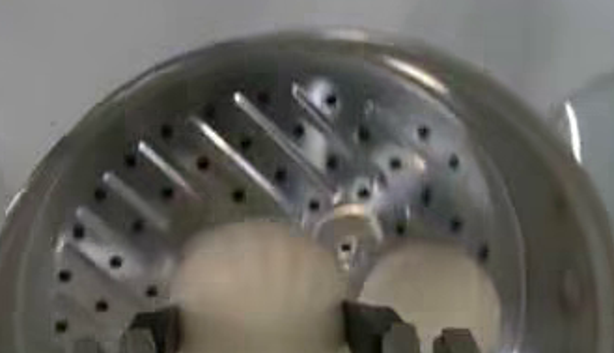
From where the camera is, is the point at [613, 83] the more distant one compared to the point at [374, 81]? yes
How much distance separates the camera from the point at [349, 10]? The camera is 46.0 centimetres from the point at [349, 10].
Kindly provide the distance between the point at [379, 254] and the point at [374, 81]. I get 9.3 centimetres.
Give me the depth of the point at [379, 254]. The depth is 33.6 centimetres.
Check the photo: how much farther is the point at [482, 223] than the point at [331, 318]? 10.2 centimetres more distance.
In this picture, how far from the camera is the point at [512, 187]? It's 32.0 centimetres away.
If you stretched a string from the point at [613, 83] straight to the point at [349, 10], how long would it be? roughly 22.0 centimetres
